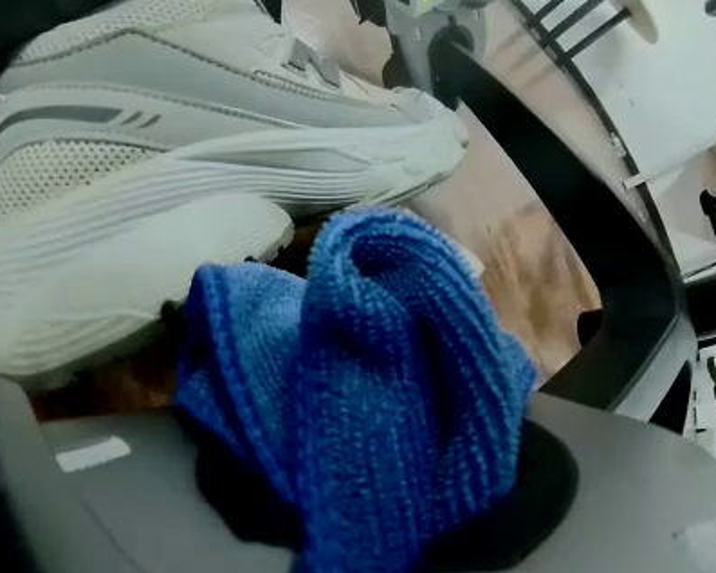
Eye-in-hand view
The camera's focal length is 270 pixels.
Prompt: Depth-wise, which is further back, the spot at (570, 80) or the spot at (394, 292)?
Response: The spot at (570, 80).

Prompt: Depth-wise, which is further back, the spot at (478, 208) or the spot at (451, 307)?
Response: The spot at (478, 208).

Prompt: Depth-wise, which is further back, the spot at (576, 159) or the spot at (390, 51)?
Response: The spot at (390, 51).

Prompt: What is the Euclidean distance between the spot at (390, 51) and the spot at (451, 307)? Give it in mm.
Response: Approx. 410mm.

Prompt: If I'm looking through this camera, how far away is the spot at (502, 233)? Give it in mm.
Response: Approx. 295mm.

